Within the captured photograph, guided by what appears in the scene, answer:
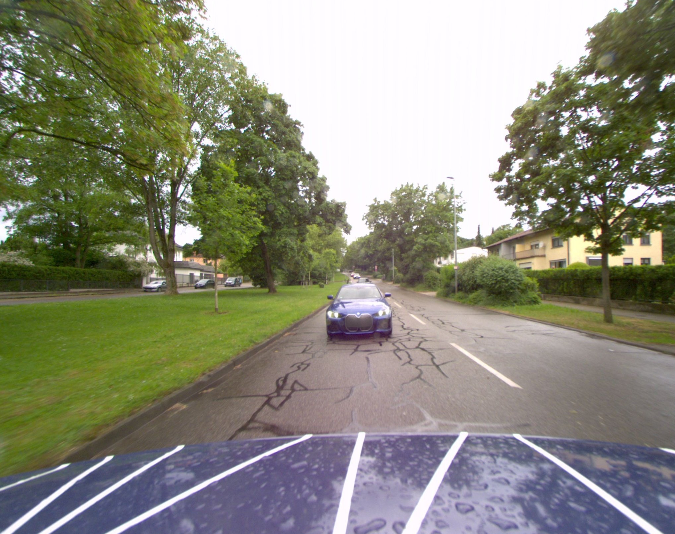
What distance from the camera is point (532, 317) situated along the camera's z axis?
11329 mm

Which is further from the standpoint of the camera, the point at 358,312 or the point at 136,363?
the point at 358,312

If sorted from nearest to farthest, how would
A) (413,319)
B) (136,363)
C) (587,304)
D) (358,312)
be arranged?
(136,363), (358,312), (413,319), (587,304)

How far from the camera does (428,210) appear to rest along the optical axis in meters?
33.1

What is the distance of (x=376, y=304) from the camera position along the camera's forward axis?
9330 millimetres

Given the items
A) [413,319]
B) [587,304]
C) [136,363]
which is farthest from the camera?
[587,304]

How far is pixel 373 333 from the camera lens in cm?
773

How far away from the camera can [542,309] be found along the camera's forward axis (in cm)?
1316

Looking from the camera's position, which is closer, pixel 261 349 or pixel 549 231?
pixel 261 349

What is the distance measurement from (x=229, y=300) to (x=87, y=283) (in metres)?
22.1

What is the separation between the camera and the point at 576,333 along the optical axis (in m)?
8.30

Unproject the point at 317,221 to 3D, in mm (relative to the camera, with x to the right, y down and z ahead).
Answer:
(-1217, -3199, 21710)

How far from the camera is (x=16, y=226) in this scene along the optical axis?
31.0 meters

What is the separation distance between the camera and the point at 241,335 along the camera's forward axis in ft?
27.3

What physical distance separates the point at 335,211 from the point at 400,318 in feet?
44.0

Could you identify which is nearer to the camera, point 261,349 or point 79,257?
point 261,349

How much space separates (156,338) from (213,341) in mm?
1602

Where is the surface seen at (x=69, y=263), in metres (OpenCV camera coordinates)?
(-28.39, -0.29, 35.21)

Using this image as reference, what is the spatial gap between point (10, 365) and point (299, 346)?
5240mm

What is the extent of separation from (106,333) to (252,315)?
4.84m

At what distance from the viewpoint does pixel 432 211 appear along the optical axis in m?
33.4

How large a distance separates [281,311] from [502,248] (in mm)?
41135

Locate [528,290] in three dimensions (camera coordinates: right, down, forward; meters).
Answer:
(10.29, 1.23, 15.25)
